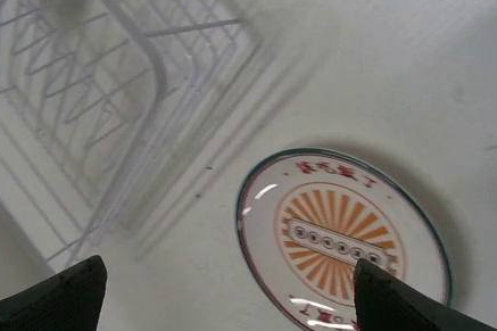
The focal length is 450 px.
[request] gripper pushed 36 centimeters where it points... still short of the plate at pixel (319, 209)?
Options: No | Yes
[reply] No
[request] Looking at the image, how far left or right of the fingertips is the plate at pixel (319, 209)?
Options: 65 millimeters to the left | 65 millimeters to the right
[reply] 65 millimeters to the right
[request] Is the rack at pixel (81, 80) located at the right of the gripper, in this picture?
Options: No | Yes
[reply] No
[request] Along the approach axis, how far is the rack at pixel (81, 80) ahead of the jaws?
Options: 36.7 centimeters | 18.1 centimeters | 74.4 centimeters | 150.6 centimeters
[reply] 36.7 centimeters
